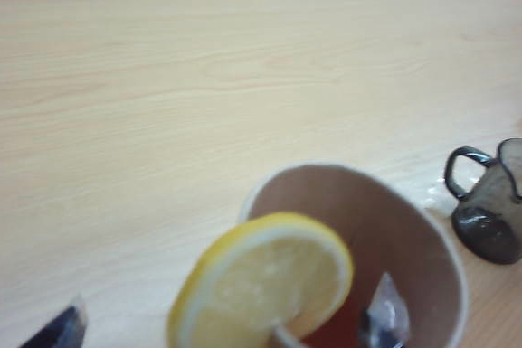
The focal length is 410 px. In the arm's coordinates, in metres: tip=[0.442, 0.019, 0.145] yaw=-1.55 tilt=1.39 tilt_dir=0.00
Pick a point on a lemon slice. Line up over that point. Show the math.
Lemon slice: at (259, 293)
Going straight down, the gripper lands at: (216, 332)
Error right in the image ≈ 0.010 m
Error up in the image ≈ 0.010 m
Image right, in the arm's axes = (cos(yaw), sin(yaw)) = (cos(-1.55), sin(-1.55)) = (0.021, -1.000)
Image up, in the arm's axes = (-sin(yaw), cos(yaw)) = (1.000, 0.021)
Move = error right · image right + error up · image up = 0.010 · (0.021, -1.000) + 0.010 · (1.000, 0.021) = (0.010, -0.010) m
New position = tip + move = (0.442, 0.019) + (0.010, -0.010) = (0.452, 0.009) m
Length of the move = √(0.010² + (-0.010)²) = 0.014 m
Lined up before the move (within 0.02 m)? 0.014 < 0.02, so yes
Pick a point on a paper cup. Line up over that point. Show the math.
Paper cup: at (413, 249)
Going straight down, the gripper lands at: (216, 332)
Error right in the image ≈ 0.068 m
Error up in the image ≈ 0.045 m
Image right, in the arm's axes = (cos(yaw), sin(yaw)) = (cos(-1.55), sin(-1.55)) = (0.021, -1.000)
Image up, in the arm's axes = (-sin(yaw), cos(yaw)) = (1.000, 0.021)
Move = error right · image right + error up · image up = 0.068 · (0.021, -1.000) + 0.045 · (1.000, 0.021) = (0.046, -0.067) m
New position = tip + move = (0.442, 0.019) + (0.046, -0.067) = (0.488, -0.048) m
Length of the move = √(0.046² + (-0.067)²) = 0.081 m
Lined up before the move (within 0.02 m)? 0.081 ≥ 0.02, so no
